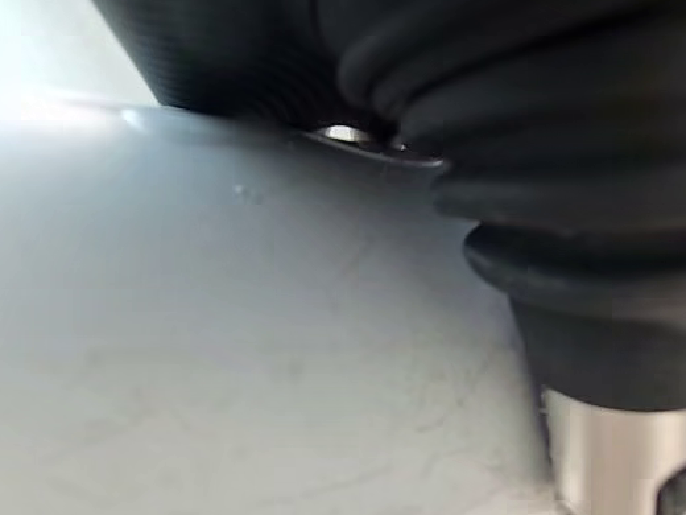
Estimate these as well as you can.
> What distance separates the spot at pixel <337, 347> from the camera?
around 6.4 cm
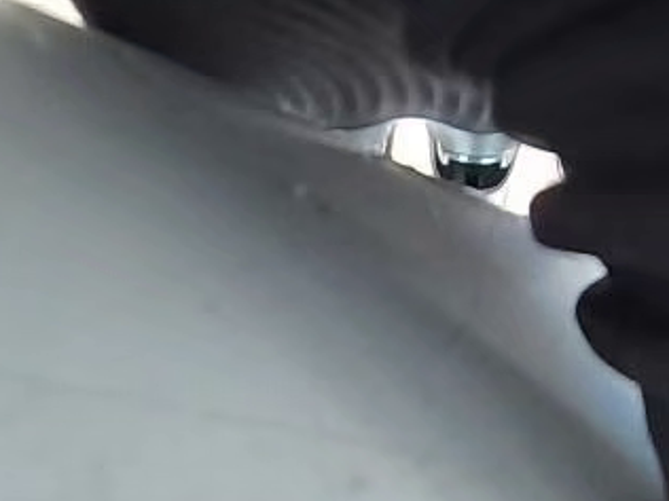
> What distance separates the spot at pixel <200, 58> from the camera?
around 8.5 cm
